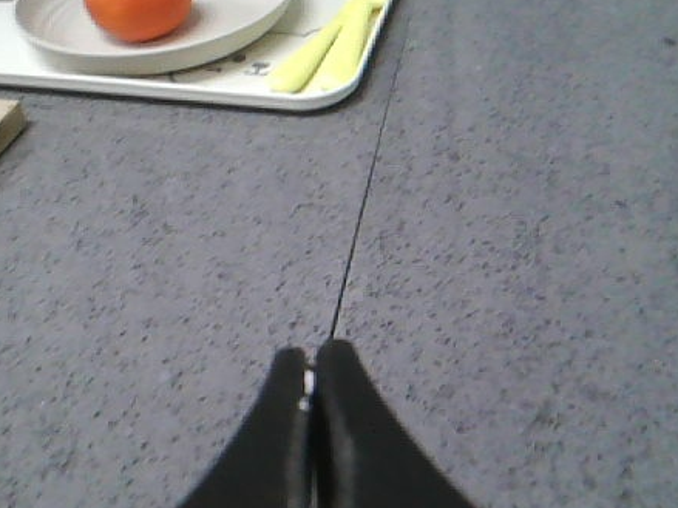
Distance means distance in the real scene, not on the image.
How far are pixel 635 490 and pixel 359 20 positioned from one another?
1.126 ft

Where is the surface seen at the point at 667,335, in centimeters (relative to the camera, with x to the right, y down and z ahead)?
(13.3, 3.3, 31.9)

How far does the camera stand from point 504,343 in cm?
31.9

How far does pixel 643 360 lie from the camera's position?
311mm

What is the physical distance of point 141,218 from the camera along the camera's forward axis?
1.264 feet

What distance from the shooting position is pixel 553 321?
1.073ft

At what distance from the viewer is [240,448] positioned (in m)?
0.09

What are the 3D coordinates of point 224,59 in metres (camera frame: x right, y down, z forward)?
(-0.077, -0.130, 0.499)

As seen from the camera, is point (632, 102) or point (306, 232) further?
point (632, 102)

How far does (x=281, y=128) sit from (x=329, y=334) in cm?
16.0

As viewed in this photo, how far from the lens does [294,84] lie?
0.46 meters

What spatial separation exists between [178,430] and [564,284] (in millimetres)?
176

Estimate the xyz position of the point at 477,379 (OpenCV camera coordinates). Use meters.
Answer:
(0.054, 0.049, 0.307)

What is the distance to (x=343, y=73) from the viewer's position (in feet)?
1.51

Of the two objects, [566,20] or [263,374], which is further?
[566,20]

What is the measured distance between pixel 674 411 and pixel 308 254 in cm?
16.4

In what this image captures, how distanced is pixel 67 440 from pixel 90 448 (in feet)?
0.03

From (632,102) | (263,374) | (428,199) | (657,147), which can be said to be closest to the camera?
(263,374)

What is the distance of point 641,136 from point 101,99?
0.32 metres

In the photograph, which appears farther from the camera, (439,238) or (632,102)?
(632,102)

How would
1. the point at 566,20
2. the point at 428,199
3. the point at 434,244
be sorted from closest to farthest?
the point at 434,244, the point at 428,199, the point at 566,20

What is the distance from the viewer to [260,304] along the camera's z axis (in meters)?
0.34

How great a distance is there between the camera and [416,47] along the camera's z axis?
0.51 metres
